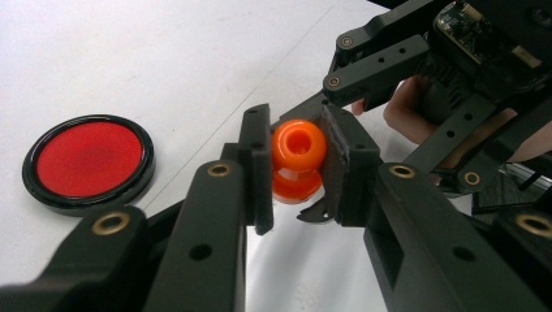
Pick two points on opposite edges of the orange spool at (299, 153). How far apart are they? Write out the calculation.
Actual span: about 3.1 cm
Endpoints: (299, 120), (299, 202)
Apparent span = 202 - 120 = 82 px
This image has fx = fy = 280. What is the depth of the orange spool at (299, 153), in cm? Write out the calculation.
Depth = focal length * actual span / apparent span = 280 * 3.1 / 82 = 10.6 cm
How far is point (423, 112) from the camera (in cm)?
17.2
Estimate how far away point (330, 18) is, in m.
0.352
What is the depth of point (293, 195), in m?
0.108
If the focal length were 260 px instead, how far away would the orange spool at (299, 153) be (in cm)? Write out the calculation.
Depth = focal length * actual span / apparent span = 260 * 3.1 / 82 = 9.8 cm
